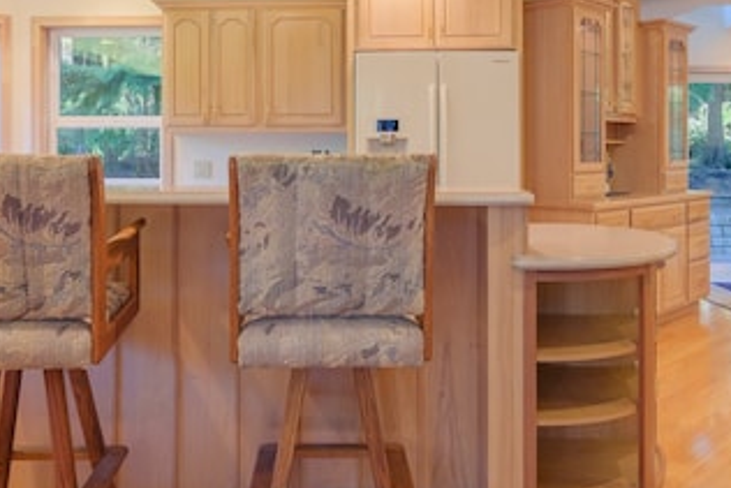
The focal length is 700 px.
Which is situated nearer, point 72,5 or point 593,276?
point 593,276

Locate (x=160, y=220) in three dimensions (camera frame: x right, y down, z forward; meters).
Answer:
(-0.65, -0.08, 2.19)

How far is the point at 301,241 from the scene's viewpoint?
1.71 meters

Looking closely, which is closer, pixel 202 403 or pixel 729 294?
pixel 202 403

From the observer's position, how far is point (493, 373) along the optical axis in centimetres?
212

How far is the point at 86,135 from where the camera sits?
4731 millimetres

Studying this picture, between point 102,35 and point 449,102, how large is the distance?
2.51 metres

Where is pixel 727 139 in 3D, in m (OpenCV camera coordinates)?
(3.58, -1.07, 7.15)

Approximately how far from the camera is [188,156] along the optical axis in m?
4.66

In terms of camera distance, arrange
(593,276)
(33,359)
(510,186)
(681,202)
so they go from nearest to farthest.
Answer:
(33,359) < (593,276) < (510,186) < (681,202)

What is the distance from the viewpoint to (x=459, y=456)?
2.33 meters

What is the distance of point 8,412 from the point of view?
200 cm

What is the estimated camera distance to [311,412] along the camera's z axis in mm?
2284

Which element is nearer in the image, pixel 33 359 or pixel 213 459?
pixel 33 359

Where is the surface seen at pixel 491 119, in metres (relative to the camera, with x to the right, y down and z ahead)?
(0.69, -0.71, 3.92)

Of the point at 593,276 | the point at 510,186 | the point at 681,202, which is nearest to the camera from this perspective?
the point at 593,276

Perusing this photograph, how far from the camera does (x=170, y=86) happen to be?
4272 millimetres

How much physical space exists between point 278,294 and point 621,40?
4.01 m

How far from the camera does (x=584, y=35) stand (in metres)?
4.38

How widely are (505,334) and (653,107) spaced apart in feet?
12.4

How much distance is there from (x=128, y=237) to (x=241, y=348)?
0.46m

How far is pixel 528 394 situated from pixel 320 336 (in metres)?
0.71

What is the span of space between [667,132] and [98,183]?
4672mm
